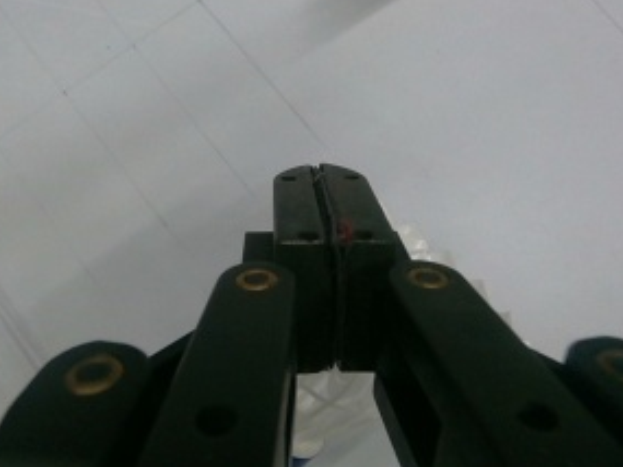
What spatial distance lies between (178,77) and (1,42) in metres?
0.07

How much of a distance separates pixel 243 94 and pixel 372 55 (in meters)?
0.05

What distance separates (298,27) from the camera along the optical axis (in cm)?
17.8

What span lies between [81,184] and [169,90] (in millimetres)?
46

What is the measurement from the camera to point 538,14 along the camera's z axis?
18.7cm

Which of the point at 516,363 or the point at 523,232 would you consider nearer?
the point at 516,363

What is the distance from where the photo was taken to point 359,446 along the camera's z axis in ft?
0.52

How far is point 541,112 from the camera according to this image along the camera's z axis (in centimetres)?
18.1

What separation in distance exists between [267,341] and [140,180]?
0.12 m

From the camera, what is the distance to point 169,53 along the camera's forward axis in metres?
0.17

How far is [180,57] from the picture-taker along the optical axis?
0.17m

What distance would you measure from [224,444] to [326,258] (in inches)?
1.74

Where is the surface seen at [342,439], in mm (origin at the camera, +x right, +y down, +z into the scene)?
(10, 69, 158)

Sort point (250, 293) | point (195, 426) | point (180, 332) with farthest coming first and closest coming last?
point (180, 332), point (250, 293), point (195, 426)

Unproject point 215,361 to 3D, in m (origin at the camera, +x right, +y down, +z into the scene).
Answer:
(-0.012, 0.016, 0.061)

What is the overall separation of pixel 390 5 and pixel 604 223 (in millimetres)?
113

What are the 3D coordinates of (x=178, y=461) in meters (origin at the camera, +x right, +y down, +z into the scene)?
(-0.013, 0.023, 0.047)

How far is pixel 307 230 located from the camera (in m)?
0.09

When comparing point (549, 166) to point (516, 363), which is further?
point (549, 166)

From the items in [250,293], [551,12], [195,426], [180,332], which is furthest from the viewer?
[551,12]

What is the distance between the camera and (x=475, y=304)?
75mm

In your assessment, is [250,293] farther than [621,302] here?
No

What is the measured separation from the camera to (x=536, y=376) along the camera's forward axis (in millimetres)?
60
